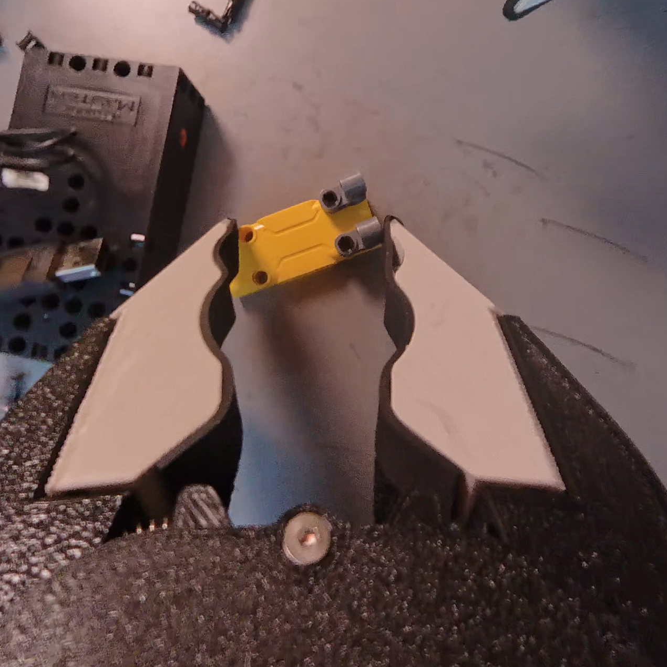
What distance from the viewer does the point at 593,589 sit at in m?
0.058

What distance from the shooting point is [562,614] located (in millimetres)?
52

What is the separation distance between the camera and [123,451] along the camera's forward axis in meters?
0.069

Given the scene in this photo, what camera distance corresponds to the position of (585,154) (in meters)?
0.146

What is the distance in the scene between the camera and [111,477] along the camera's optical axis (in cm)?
6.6

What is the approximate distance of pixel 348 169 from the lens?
151mm

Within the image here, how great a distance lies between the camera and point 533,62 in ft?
0.471

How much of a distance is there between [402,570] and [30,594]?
42 millimetres

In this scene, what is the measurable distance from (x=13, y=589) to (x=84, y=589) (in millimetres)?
11

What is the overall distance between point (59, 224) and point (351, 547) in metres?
0.135

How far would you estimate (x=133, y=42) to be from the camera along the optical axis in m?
0.150

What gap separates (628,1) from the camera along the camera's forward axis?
0.459 feet

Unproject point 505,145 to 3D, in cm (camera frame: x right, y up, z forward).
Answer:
(6.2, 7.0, 14.7)

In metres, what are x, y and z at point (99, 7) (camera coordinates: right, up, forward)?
(-0.095, 0.133, 0.149)

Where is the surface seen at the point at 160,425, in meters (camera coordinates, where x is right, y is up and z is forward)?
(-0.029, -0.014, 0.072)
